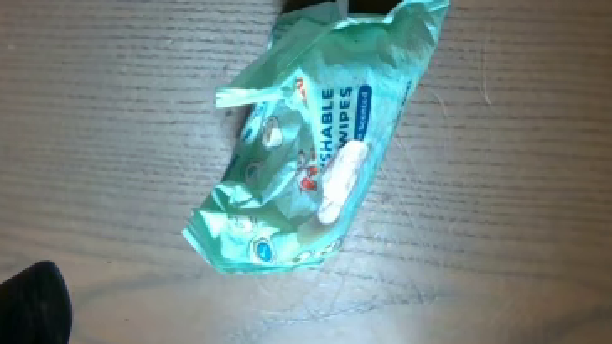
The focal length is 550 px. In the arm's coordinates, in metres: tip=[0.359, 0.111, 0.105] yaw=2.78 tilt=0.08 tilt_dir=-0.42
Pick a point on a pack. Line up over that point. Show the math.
Pack: at (316, 140)
Going straight down, the gripper lands at: (345, 115)
Gap right in the picture ≈ -0.009 m
Gap up in the picture ≈ -0.008 m
Picture right, in the arm's axes = (cos(yaw), sin(yaw)) = (cos(2.78), sin(2.78)) = (-0.935, 0.354)
Picture up, in the arm's axes = (-sin(yaw), cos(yaw)) = (-0.354, -0.935)
Move = gap right × picture right + gap up × picture up = -0.009 × (-0.935, 0.354) + (-0.008) × (-0.354, -0.935) = (0.011, 0.004) m
New position = tip + move = (0.359, 0.111) + (0.011, 0.004) = (0.370, 0.115) m
Distance to move = √(0.011² + 0.004²) = 0.012 m
Lined up to begin with (within 0.02 m)? 0.012 < 0.02, so yes
